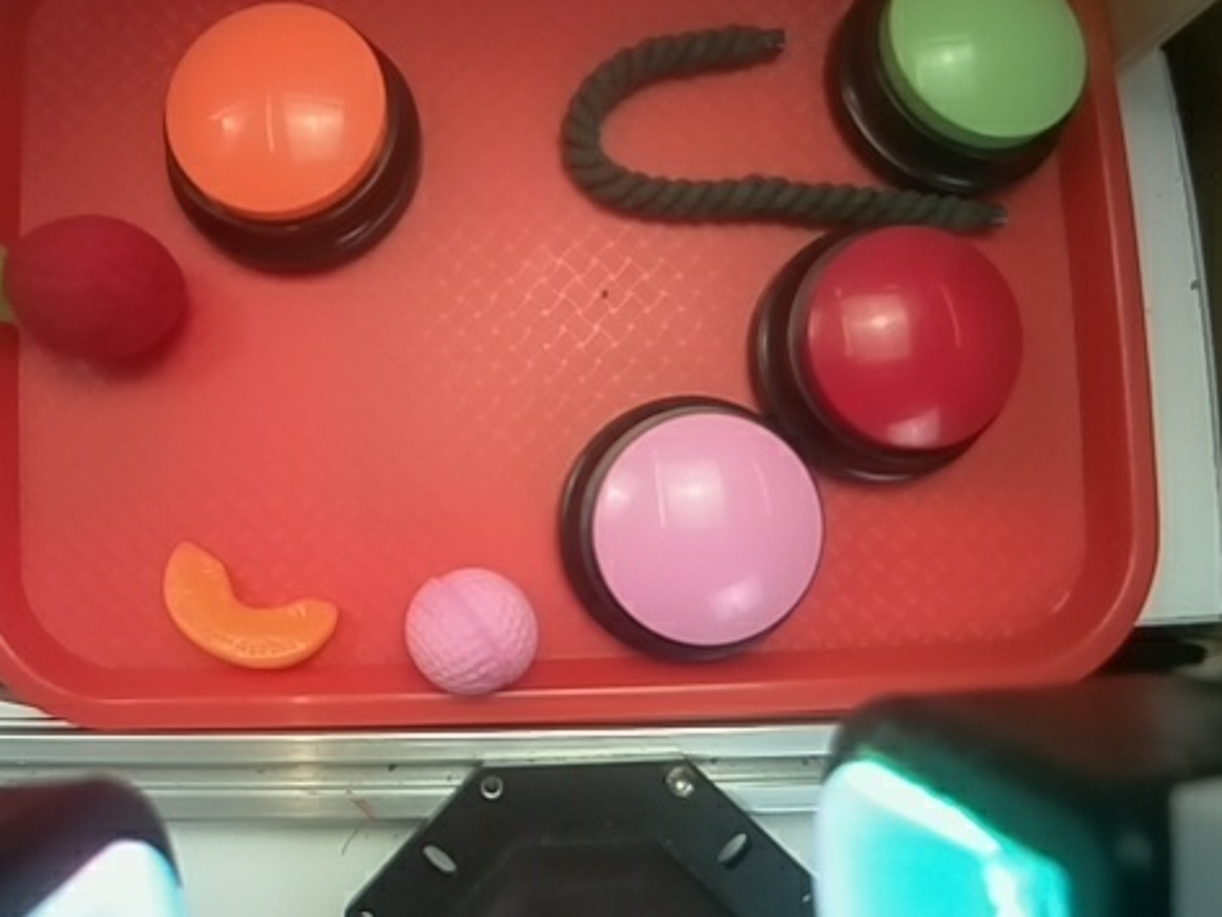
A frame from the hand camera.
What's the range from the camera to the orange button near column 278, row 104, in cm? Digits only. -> 25.9
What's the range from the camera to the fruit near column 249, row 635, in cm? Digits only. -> 28.3
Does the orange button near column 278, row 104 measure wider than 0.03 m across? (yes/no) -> Yes
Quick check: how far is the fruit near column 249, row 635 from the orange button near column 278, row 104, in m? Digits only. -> 0.169
